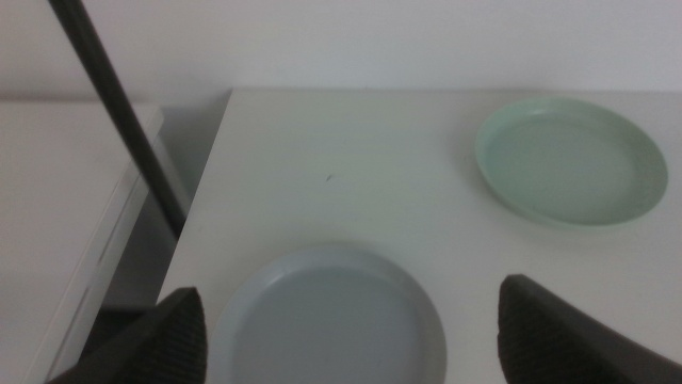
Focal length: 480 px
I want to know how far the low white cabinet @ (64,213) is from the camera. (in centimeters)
About 51.4cm
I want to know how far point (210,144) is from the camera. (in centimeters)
About 73.3cm
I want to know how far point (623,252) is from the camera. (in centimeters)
About 45.1cm
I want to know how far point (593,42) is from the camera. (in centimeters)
About 56.2cm
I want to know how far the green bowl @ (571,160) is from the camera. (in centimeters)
About 53.5cm
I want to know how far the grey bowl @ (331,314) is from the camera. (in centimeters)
About 42.3cm
